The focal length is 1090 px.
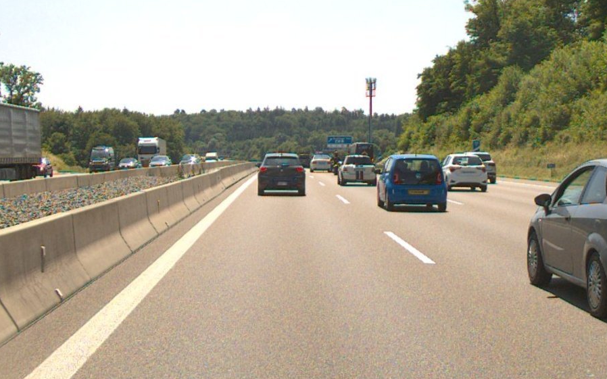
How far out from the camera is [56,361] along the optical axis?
26.1 ft

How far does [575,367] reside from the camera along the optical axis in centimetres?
784

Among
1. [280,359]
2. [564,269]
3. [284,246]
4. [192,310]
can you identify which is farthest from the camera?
[284,246]

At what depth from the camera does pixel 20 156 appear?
57.8 metres

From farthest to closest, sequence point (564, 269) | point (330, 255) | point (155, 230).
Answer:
point (155, 230)
point (330, 255)
point (564, 269)

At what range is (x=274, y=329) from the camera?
30.9ft

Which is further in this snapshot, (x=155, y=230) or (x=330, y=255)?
(x=155, y=230)

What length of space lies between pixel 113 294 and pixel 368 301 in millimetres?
2687

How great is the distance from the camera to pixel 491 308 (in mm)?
10747

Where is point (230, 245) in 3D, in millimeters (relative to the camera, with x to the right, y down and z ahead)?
(-1176, 863, 17622)

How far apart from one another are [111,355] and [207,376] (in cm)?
104

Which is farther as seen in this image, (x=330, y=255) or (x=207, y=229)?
(x=207, y=229)

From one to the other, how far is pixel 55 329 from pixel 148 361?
5.34ft

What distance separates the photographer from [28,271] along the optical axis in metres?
10.1

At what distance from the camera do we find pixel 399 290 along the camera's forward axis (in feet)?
39.8

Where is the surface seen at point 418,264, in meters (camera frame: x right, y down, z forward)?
(1.56, 0.97, 14.88)

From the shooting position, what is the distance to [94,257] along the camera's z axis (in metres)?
13.3

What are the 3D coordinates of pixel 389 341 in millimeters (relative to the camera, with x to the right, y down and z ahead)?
(695, 1168, 8859)

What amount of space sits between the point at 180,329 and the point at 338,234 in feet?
35.1

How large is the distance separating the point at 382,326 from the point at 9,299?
321 centimetres

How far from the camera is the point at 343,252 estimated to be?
54.5ft

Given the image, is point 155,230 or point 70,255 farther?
point 155,230

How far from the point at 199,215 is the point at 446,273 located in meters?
12.7
